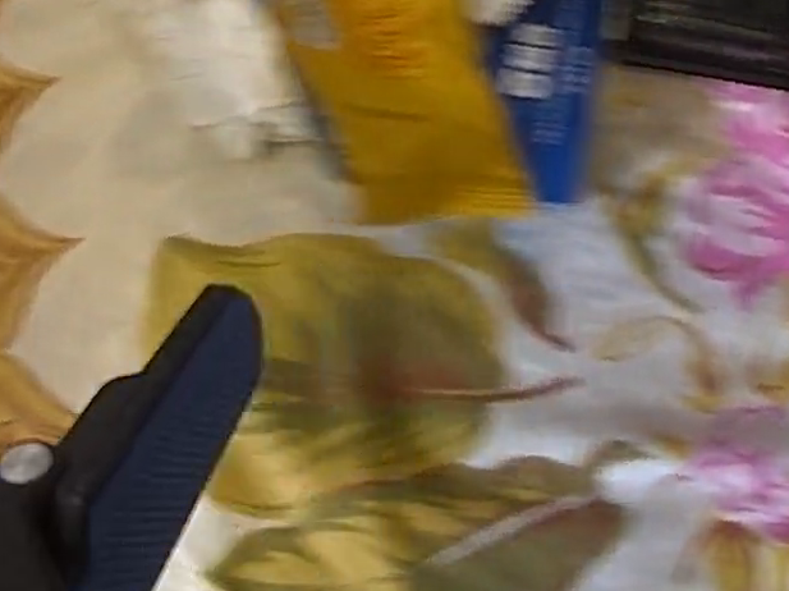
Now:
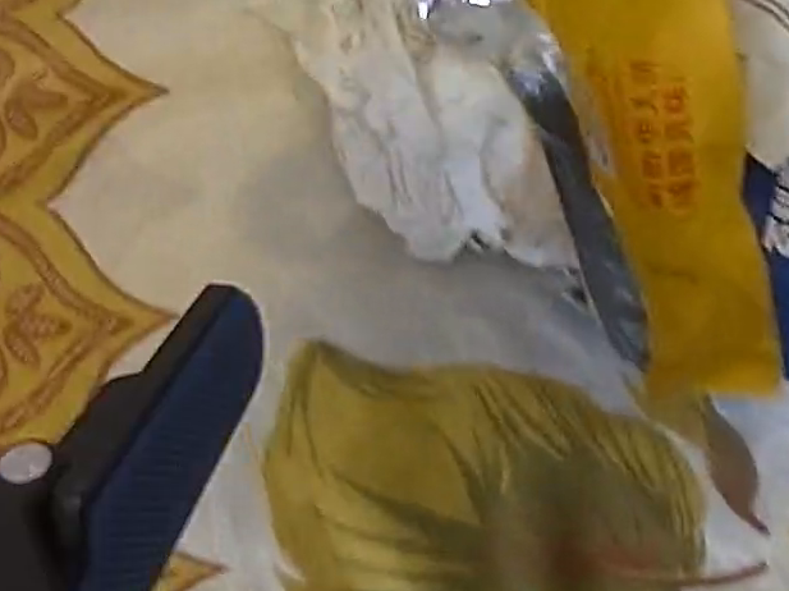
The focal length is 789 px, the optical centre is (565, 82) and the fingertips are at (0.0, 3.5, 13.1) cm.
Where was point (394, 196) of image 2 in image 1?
[207, 112]
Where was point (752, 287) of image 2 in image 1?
[483, 122]
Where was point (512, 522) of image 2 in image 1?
[333, 357]
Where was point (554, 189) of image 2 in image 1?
[292, 73]
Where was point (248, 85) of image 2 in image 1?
[109, 61]
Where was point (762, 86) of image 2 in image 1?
out of view
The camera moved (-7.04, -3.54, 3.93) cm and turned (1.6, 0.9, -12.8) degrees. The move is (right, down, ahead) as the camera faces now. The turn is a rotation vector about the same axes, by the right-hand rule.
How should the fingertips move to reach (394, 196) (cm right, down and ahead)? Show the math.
In image 1: (207, 112)
Lens distortion: too large to triangulate
Estimated depth ≈ 17.1 cm
Right of the camera = (x - centre x) × depth / focal length = (394 - 565) × 17.1 / 789 = -3.7 cm
Down from the camera = (y - centre y) × depth / focal length = (196 - 82) × 17.1 / 789 = 2.5 cm
Offset = (right, down, depth) - fingertips = (-3.7, 2.5, 17.1) - (0.0, 3.5, 13.1) = (-3.7, -1.0, 4.0) cm
Between the fingers? no
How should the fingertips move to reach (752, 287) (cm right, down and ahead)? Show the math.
In image 1: (483, 122)
Lens distortion: small
Corrected for the turn = (483, 122) rotated by (-1.6, -0.9, 12.8) degrees = (461, 123)
Parallax in x = 461 - 752 = -291 px
Pixels from centre = 461 - 565 = -104 px
Depth = (focal length × move right - pixels from centre × move ahead) / parallax = (789 × (-7.04) - (-104) × 3.93) / (-291) = (-5554.56 - (-408.72)) / (-291) = -5145.84 / (-291) = 17.7 cm
Right of the camera ≈ 4.4 cm
Down from the camera ≈ 4.8 cm
Offset = (right, down, depth) - fingertips = (4.4, 4.8, 17.7) - (0.0, 3.5, 13.1) = (4.4, 1.3, 4.6) cm
Between the fingers? no
